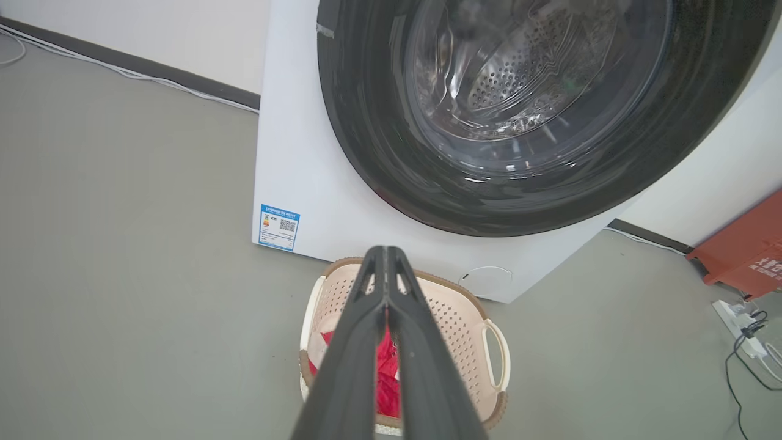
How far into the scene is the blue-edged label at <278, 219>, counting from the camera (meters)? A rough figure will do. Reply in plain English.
Measured from the camera, the blue-edged label at <278, 219> is 0.56m away.
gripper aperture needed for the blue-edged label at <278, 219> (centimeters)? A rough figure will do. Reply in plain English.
Measured across, the blue-edged label at <278, 219> comes to 7cm.
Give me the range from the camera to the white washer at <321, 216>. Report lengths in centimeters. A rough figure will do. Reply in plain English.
In camera coordinates, the white washer at <321, 216> has a depth of 54cm.
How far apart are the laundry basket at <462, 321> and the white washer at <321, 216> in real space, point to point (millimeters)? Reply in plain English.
The distance separating the laundry basket at <462, 321> and the white washer at <321, 216> is roughly 319mm.
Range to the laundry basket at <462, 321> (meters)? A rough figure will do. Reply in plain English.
From the lens, the laundry basket at <462, 321> is about 0.54m away.
